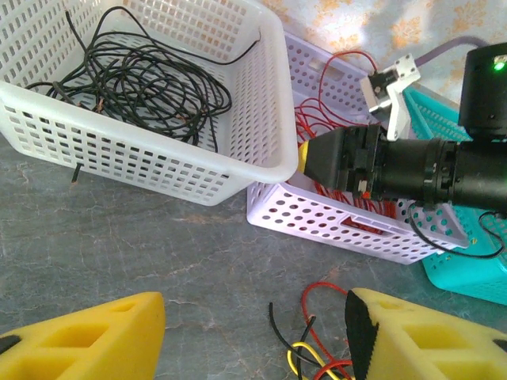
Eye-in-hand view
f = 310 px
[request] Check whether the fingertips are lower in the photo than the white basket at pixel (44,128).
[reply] Yes.
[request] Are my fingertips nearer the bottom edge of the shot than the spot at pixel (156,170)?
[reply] Yes.
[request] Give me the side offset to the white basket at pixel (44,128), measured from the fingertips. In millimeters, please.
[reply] 152 mm to the left.
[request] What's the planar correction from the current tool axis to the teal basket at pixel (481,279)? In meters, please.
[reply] 0.255 m to the right, then 0.167 m down.
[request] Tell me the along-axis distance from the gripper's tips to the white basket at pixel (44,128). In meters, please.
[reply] Roughly 0.150 m.
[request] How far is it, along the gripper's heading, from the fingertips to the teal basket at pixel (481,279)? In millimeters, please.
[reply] Roughly 202 mm.
